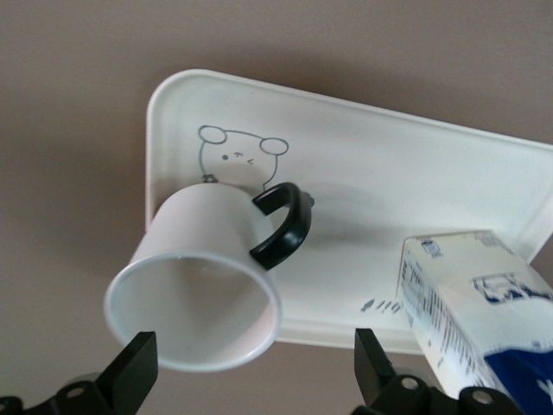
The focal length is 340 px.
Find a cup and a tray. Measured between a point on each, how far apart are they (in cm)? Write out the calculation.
Cup: pixel (194, 285), depth ≈ 25.1 cm
Tray: pixel (389, 176), depth ≈ 24.1 cm
Gap across the image ≈ 16.4 cm
Depth gap = 25.1 − 24.1 = 1.0 cm
Distance = √(gap across the image² + depth gap²) = √(16.4² + 1.0²) = 16.4 cm
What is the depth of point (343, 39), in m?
0.196
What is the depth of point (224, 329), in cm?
22.3
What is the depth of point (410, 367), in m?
0.355
